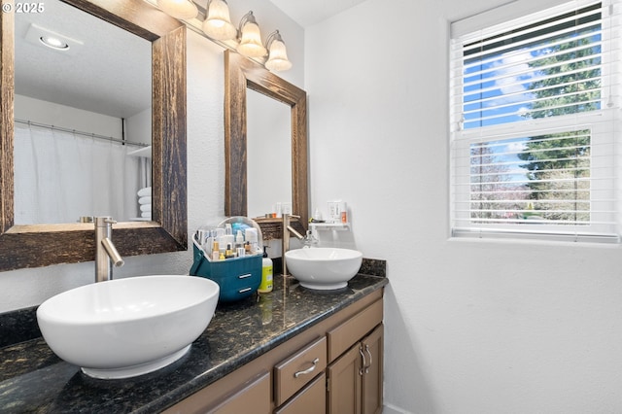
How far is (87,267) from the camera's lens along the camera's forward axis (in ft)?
3.32

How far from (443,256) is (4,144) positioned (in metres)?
1.63

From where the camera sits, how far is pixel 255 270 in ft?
3.96

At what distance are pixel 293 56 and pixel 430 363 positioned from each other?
1.82 m

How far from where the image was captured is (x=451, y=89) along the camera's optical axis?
4.91 feet

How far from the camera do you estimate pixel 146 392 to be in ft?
2.04

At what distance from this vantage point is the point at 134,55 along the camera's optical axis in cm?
114

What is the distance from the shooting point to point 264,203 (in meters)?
1.64

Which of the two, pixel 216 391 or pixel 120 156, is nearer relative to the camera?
pixel 216 391

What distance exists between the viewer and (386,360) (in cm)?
163

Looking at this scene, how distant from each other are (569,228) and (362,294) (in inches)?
34.9

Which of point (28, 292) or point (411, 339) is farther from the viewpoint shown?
point (411, 339)

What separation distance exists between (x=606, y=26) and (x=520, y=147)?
51cm

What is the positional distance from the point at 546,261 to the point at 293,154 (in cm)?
130

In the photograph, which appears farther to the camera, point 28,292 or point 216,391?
point 28,292

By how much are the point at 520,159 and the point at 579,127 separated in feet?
0.74

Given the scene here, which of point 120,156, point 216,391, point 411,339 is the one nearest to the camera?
point 216,391

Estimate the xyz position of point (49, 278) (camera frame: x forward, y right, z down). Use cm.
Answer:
(93, -78, 21)

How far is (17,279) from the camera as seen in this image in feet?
2.87

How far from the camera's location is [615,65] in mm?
1184

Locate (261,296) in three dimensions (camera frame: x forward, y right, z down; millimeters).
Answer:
(1268, -199, 365)

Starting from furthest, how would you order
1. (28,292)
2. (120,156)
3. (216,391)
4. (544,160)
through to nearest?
(544,160) → (120,156) → (28,292) → (216,391)

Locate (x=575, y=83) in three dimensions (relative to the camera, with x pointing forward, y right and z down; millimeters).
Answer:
(1252, 1062, -497)
